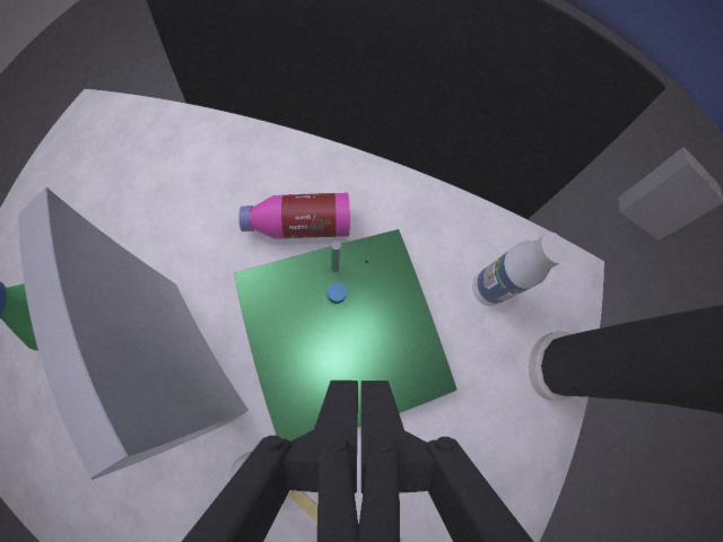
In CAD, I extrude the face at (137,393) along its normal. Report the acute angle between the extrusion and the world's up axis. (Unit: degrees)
90
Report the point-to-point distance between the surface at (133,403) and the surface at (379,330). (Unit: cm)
25
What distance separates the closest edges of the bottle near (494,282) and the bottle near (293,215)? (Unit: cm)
16
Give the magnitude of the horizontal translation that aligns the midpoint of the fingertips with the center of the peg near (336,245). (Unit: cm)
12
